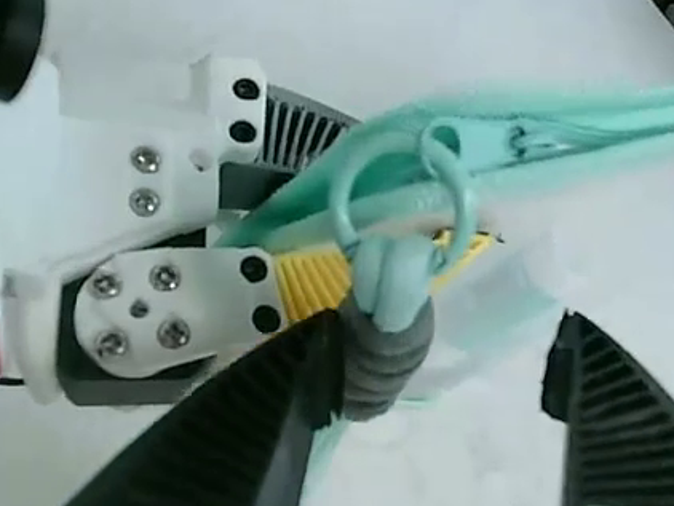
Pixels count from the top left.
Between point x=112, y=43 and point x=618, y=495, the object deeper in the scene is point x=112, y=43.
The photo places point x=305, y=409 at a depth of 117 millimeters.
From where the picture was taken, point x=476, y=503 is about 319 millimeters away.
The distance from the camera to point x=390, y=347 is 137 millimeters.
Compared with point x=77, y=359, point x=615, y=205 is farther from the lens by 265 millimeters.
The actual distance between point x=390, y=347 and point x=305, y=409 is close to 26 millimeters.
